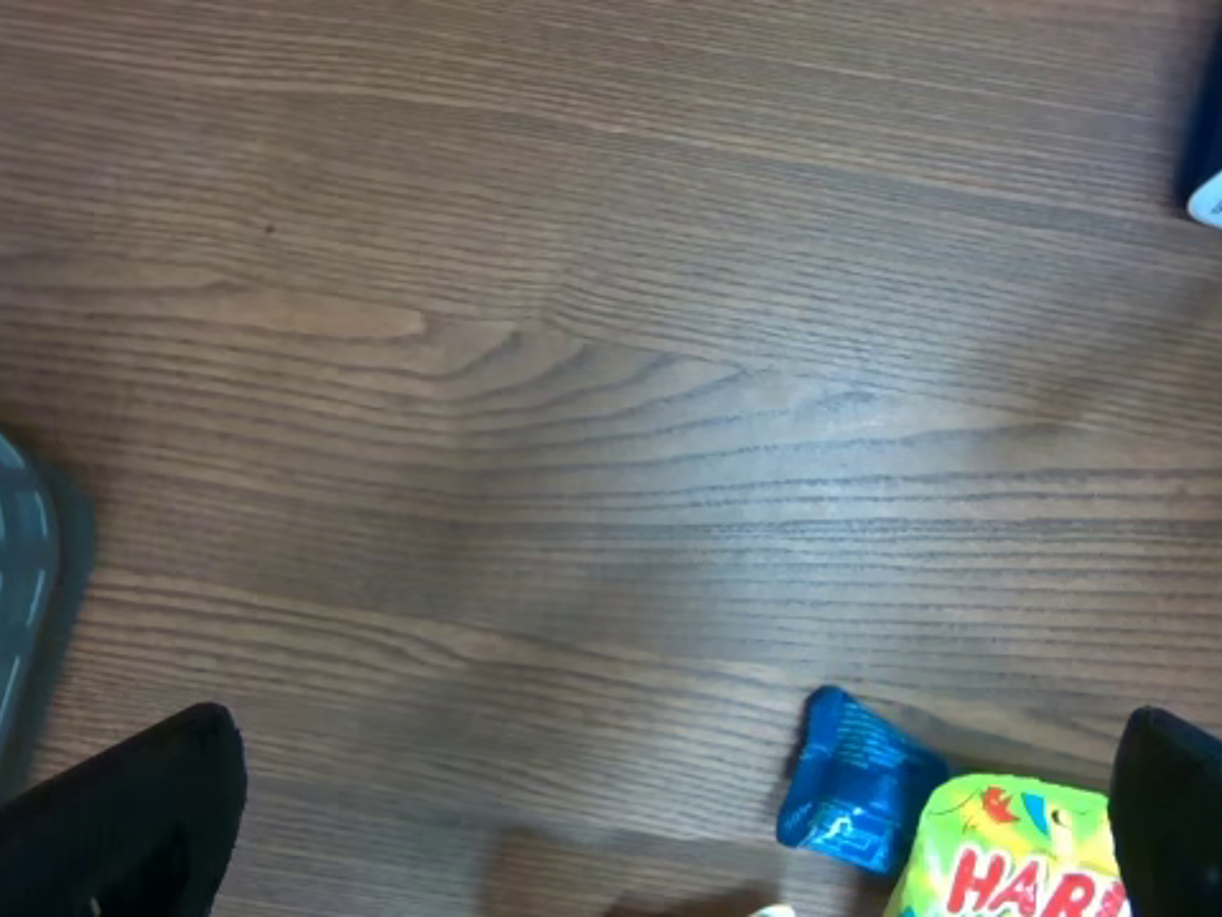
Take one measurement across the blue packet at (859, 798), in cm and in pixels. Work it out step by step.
True size ≈ 5.2 cm
Opposite edges: (841, 856), (883, 723)
Size in the image = √((883 - 841)² + (856 - 723)²) = 139 px
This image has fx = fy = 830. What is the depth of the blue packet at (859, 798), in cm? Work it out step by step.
Depth = focal length · true size / size in the image = 830 · 5.2 / 139 = 31.1 cm
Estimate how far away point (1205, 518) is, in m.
0.349
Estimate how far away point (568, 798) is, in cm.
33.2
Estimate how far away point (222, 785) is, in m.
0.091
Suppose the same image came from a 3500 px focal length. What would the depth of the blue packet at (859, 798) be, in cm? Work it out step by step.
Depth = focal length · true size / size in the image = 3500 · 5.2 / 139 = 130.9 cm
